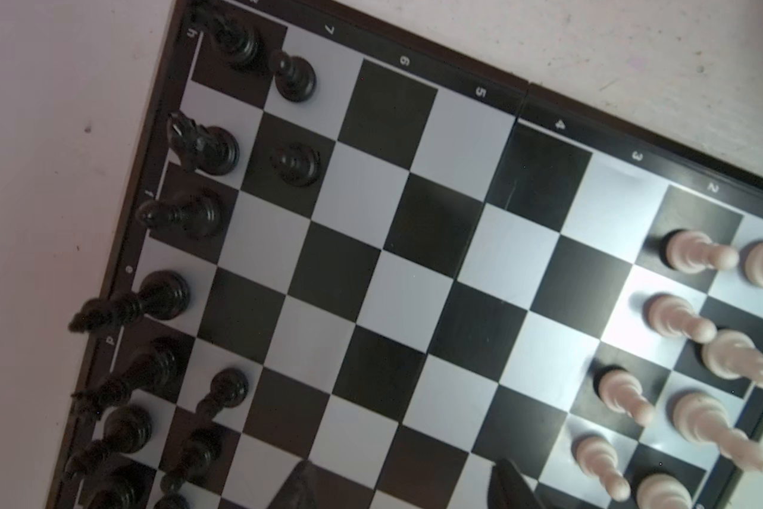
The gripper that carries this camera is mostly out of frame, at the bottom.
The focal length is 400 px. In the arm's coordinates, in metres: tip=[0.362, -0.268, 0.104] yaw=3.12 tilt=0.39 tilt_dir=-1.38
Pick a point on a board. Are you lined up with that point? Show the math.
Board: pixel (422, 297)
Where the gripper would land: (410, 371)
Error right in the image: about 0.004 m
Error up in the image: about 0.030 m
Image right, in the arm's axes = (cos(yaw), sin(yaw)) = (cos(3.12), sin(3.12)) = (-1.000, 0.022)
Image up, in the arm's axes = (-sin(yaw), cos(yaw)) = (-0.022, -1.000)
Move = error right * image right + error up * image up = 0.004 * (-1.000, 0.022) + 0.030 * (-0.022, -1.000) = (-0.005, -0.030) m
Goal = tip + move = (0.362, -0.268) + (-0.005, -0.030) = (0.357, -0.298) m
Length of the move = sqrt((-0.005)^2 + (-0.030)^2) = 0.030 m
Lined up (within 0.02 m)? 0.030 >= 0.02, so no
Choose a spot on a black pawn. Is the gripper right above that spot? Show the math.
Black pawn: pixel (295, 78)
Where the gripper would land: (410, 371)
Error right in the image: about -0.043 m
Error up in the image: about 0.110 m
Image right, in the arm's axes = (cos(yaw), sin(yaw)) = (cos(3.12), sin(3.12)) = (-1.000, 0.022)
Image up, in the arm's axes = (-sin(yaw), cos(yaw)) = (-0.022, -1.000)
Move = error right * image right + error up * image up = -0.043 * (-1.000, 0.022) + 0.110 * (-0.022, -1.000) = (0.041, -0.111) m
Goal = tip + move = (0.362, -0.268) + (0.041, -0.111) = (0.403, -0.379) m
Length of the move = sqrt(0.041^2 + (-0.111)^2) = 0.118 m
Lined up (within 0.02 m)? 0.118 >= 0.02, so no
